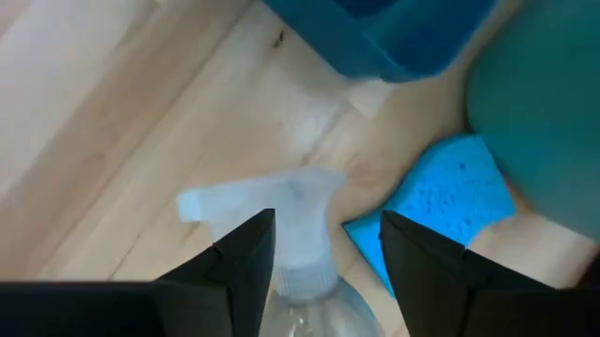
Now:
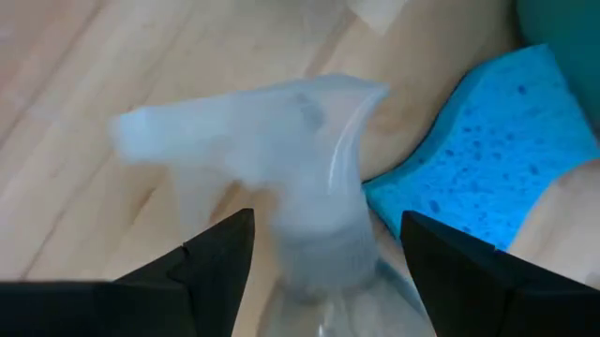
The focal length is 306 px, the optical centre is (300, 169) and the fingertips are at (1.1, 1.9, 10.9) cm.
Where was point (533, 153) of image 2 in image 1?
[469, 210]
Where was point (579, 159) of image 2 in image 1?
[500, 216]
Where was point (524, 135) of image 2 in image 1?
[463, 198]
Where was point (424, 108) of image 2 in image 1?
[395, 170]
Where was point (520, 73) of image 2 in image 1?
[462, 155]
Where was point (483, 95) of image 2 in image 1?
[435, 169]
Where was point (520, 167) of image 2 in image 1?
[458, 218]
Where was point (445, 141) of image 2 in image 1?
[406, 199]
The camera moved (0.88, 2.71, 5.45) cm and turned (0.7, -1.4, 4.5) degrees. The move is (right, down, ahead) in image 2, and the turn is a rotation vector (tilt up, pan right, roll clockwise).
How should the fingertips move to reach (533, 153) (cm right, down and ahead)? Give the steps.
Same point in image 1: (469, 210)
Lens distortion: small
Without the rotation = (469, 210) rotated by (-0.7, 1.4, -4.5) degrees = (482, 201)
Parallax in x = 482 - 533 = -51 px
Pixels from centre = 482 - 300 = 182 px
Depth = (focal length * move right - pixels from centre * move ahead) / parallax = (306 * 0.88 - 182 * 5.45) / (-51) = (269.28 - 991.9) / (-51) = -722.62 / (-51) = 14.2 cm
Right of the camera ~ 11.0 cm
Down from the camera ~ -0.7 cm
Offset = (right, down, depth) - fingertips = (11.0, -0.7, 14.2) - (1.1, 1.9, 10.9) = (9.9, -2.6, 3.3) cm
If I closed now, would that point be between the fingertips? no
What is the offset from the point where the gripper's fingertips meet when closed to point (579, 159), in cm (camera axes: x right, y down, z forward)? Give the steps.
Same point in image 1: (500, 216)
Lens distortion: small
Without the rotation = (500, 216) rotated by (-0.7, 1.4, -4.5) degrees = (514, 204)
Parallax in x = 514 - 579 = -65 px
Pixels from centre = 514 - 300 = 214 px
Depth = (focal length * move right - pixels from centre * move ahead) / parallax = (306 * 0.88 - 214 * 5.45) / (-65) = (269.28 - 1166.3) / (-65) = -897.02 / (-65) = 13.8 cm
Right of the camera = (x - centre x) * depth / focal length = (579 - 300) * 13.8 / 306 = 12.6 cm
Down from the camera = (y - centre y) * depth / focal length = (159 - 169) * 13.8 / 306 = -0.5 cm
Offset = (right, down, depth) - fingertips = (12.6, -0.5, 13.8) - (1.1, 1.9, 10.9) = (11.5, -2.4, 2.9) cm
If I closed now, would that point be between the fingertips? no
